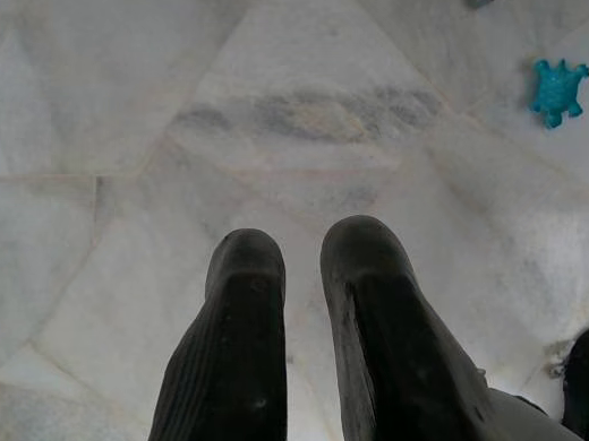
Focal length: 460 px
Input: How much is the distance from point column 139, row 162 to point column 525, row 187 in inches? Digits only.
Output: 21.7
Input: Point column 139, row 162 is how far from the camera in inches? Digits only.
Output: 27.0
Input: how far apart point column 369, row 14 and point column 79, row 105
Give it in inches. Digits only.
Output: 18.1
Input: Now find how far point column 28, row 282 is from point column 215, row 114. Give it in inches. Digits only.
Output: 15.2
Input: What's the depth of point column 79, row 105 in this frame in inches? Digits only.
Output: 27.6
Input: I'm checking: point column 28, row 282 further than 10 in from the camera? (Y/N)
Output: Y.
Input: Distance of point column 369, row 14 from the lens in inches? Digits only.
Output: 26.6
